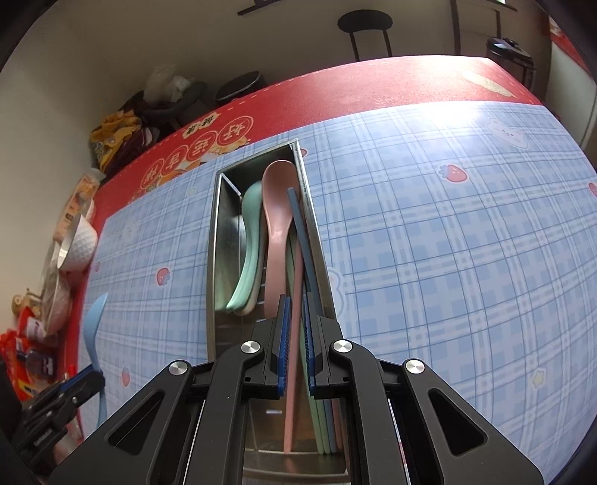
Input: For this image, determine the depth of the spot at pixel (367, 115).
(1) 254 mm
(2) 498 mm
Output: (1)
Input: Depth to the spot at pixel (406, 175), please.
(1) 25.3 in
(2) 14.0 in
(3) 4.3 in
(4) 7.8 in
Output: (4)
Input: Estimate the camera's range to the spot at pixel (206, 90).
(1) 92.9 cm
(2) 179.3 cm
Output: (1)
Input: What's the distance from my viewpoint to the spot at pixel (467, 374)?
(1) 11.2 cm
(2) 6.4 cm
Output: (1)
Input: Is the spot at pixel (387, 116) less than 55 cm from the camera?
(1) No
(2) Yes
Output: (2)
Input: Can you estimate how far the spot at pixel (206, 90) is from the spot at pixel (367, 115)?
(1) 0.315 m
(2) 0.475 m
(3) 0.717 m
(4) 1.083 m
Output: (4)
